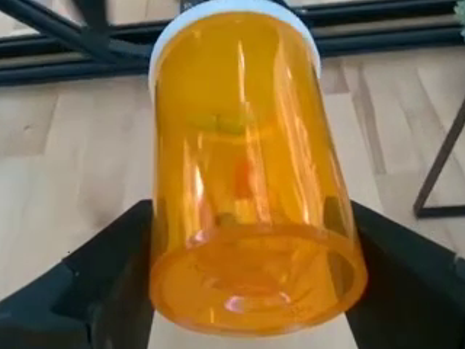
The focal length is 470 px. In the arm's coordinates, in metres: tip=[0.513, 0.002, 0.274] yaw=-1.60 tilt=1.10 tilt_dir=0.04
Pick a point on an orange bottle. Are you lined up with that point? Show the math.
Orange bottle: at (259, 274)
Where the gripper would land, going straight down: (254, 218)
Error right in the picture ≈ 0.001 m
Error up in the picture ≈ -0.020 m
Picture right, in the arm's axes = (cos(yaw), sin(yaw)) = (cos(-1.60), sin(-1.60)) = (-0.029, -1.000)
Picture up, in the arm's axes = (-sin(yaw), cos(yaw)) = (1.000, -0.029)
Move = error right · picture right + error up · picture up = 0.001 · (-0.029, -1.000) + (-0.020) · (1.000, -0.029) = (-0.020, 0.000) m
Target = tip + move = (0.513, 0.002) + (-0.020, 0.000) = (0.493, 0.002) m
Length of the move = √((-0.020)² + 0.000²) = 0.02000 m
Lined up (within 0.02 m)? 0.02000 ≥ 0.02, so no
